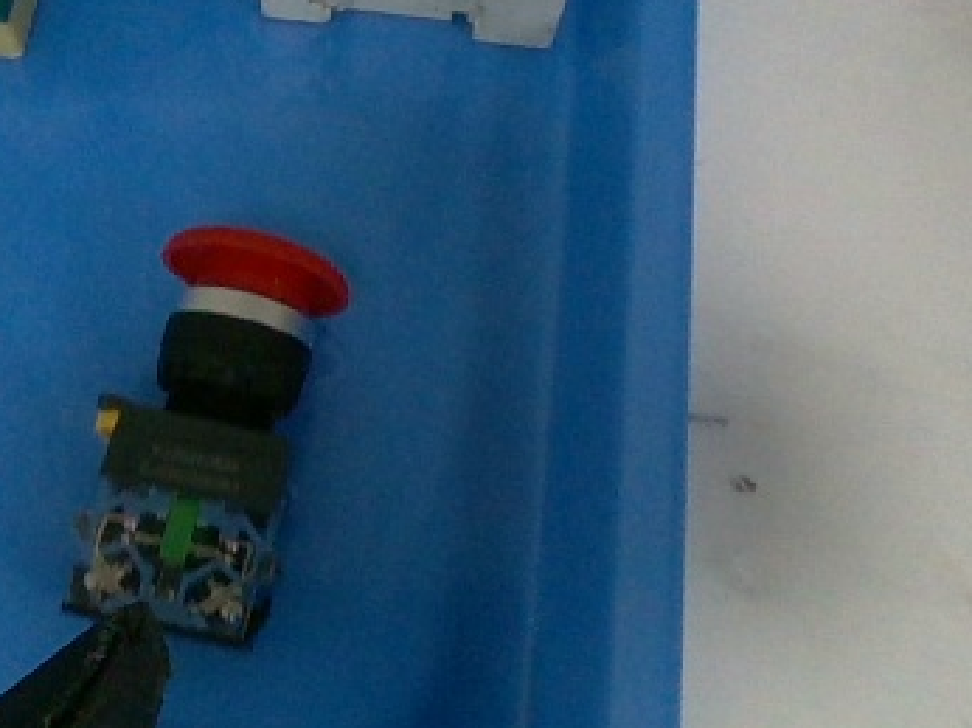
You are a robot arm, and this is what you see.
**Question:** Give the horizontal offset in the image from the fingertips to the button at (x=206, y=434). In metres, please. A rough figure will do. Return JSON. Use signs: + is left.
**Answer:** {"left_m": 0.06}

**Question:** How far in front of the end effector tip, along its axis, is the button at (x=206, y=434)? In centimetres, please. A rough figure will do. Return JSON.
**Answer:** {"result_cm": 9}

